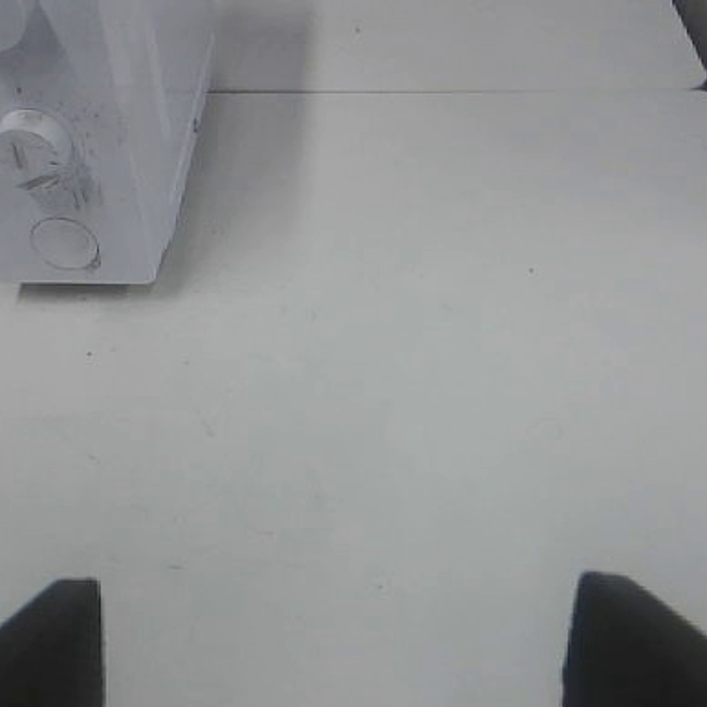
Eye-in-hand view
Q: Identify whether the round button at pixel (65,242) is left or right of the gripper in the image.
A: My answer: left.
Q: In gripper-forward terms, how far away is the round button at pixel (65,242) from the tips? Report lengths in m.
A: About 0.408 m, forward only.
